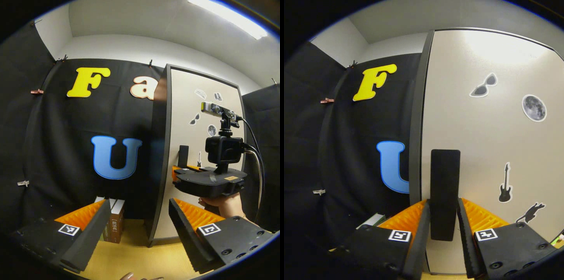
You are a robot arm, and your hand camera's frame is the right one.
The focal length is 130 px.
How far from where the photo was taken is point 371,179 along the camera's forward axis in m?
0.596

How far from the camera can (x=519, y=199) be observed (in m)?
0.110

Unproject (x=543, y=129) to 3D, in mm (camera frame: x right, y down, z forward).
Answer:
(159, -15, 111)

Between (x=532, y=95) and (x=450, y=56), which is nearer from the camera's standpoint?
(x=532, y=95)

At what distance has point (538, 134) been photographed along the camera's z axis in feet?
0.370

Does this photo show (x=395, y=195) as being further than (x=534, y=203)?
Yes

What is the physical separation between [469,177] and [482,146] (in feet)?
0.143

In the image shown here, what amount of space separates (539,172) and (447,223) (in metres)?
0.139

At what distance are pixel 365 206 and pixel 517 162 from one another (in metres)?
0.786

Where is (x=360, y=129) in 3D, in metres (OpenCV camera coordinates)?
(-0.350, -0.062, 0.623)

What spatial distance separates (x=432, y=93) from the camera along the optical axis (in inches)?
6.13

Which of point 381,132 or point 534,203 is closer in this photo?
point 534,203

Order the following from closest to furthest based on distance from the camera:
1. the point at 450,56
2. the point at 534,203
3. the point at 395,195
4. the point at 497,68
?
the point at 534,203, the point at 497,68, the point at 450,56, the point at 395,195

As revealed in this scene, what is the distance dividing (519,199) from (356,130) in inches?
28.91

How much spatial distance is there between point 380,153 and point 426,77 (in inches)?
20.27

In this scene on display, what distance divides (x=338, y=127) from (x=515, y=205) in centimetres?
84.8

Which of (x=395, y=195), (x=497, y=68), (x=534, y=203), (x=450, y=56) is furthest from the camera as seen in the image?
(x=395, y=195)

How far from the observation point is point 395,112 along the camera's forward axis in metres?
0.601

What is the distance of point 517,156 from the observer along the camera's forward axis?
4.70 inches

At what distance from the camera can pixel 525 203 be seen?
106 millimetres

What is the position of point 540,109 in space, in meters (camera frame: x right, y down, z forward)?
(0.161, -0.049, 0.113)

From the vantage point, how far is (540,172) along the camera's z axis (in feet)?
0.351

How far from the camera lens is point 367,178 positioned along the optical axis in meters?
0.599
